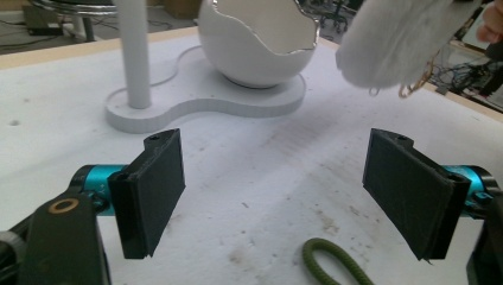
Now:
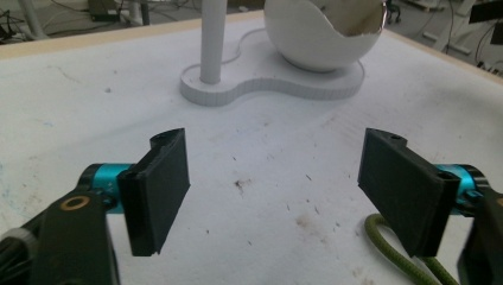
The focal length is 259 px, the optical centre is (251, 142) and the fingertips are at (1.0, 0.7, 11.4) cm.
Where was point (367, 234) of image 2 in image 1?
[304, 262]
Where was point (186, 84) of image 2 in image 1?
[111, 112]
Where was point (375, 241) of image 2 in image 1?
[311, 270]
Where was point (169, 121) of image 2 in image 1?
[90, 154]
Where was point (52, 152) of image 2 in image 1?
out of view
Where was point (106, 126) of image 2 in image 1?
[6, 167]
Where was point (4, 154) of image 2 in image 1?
out of view
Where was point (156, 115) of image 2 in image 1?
[74, 149]
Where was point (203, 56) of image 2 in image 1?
[128, 79]
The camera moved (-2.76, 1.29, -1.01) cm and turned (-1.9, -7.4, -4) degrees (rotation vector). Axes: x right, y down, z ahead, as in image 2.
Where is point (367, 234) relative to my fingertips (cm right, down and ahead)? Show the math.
In image 1: (304, 262)
Lens distortion: small
With the camera's turn undone = (304, 262) rotated by (1.9, 7.4, 4) degrees = (330, 260)
Disparity in x = 330 - 367 = -37 px
Pixels from centre = 330 - 251 = 79 px
Depth = (focal length * move right - pixels from centre * move ahead) / disparity = (259 * (-2.76) - 79 * (-1.01)) / (-37) = (-714.84 - (-79.79)) / (-37) = -635.05 / (-37) = 17.2 cm
Right of the camera = (x - centre x) * depth / focal length = (367 - 251) * 17.2 / 259 = 7.7 cm
Down from the camera = (y - centre y) * depth / focal length = (234 - 142) * 17.2 / 259 = 6.1 cm
From the fingertips = (right, down, depth) - fingertips = (7.7, 6.1, 17.2) - (1.0, 0.7, 11.4) = (6.7, 5.4, 5.8) cm
Between the fingers? no
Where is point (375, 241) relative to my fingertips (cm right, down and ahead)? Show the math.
In image 1: (311, 270)
Lens distortion: small
With the camera's turn undone = (311, 270) rotated by (1.9, 7.4, 4) degrees = (337, 269)
Disparity in x = 337 - 375 = -38 px
Pixels from centre = 337 - 251 = 86 px
Depth = (focal length * move right - pixels from centre * move ahead) / disparity = (259 * (-2.76) - 86 * (-1.01)) / (-38) = (-714.84 - (-86.86)) / (-38) = -627.98 / (-38) = 16.5 cm
Right of the camera = (x - centre x) * depth / focal length = (375 - 251) * 16.5 / 259 = 7.9 cm
Down from the camera = (y - centre y) * depth / focal length = (241 - 142) * 16.5 / 259 = 6.3 cm
From the fingertips = (right, down, depth) - fingertips = (7.9, 6.3, 16.5) - (1.0, 0.7, 11.4) = (6.9, 5.6, 5.1) cm
Between the fingers? no
